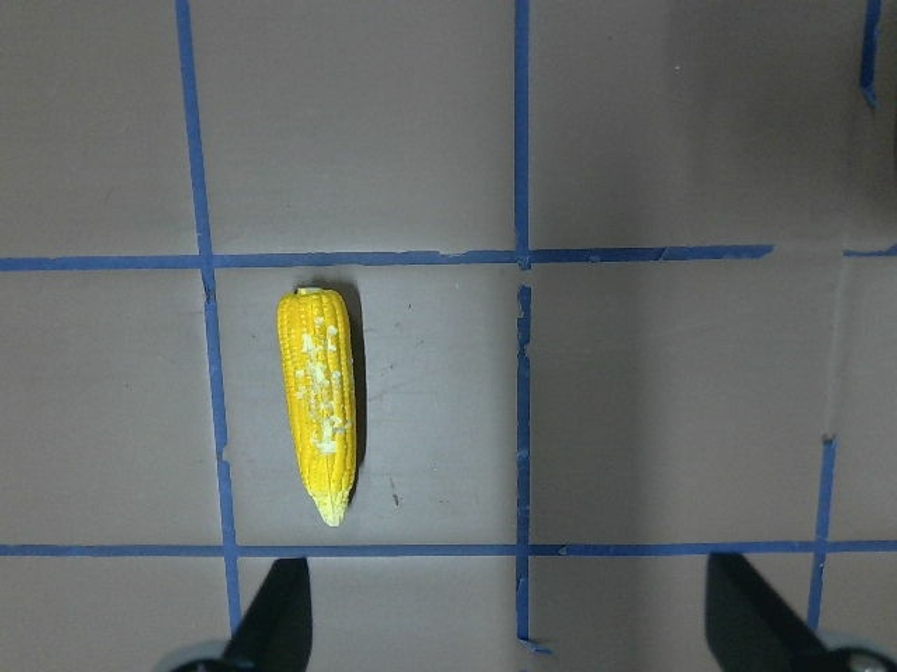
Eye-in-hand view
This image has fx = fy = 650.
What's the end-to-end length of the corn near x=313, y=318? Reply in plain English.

Physically, the corn near x=313, y=318 is about 18.1 centimeters in length.

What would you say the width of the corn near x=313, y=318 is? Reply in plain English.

The width across the corn near x=313, y=318 works out to 4.7 centimeters.

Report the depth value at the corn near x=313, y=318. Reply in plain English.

The camera sees the corn near x=313, y=318 at a depth of 44.5 centimeters.

